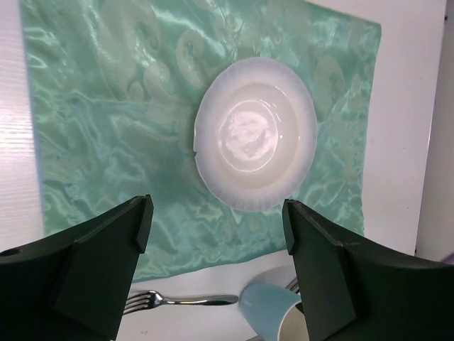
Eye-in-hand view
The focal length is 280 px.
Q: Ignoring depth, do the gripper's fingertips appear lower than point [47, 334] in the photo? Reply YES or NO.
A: NO
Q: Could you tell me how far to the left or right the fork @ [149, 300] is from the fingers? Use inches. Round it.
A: left: 4
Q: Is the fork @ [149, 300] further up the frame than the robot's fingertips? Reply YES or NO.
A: NO
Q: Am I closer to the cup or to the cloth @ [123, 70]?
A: cloth
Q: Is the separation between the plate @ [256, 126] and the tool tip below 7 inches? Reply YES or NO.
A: NO
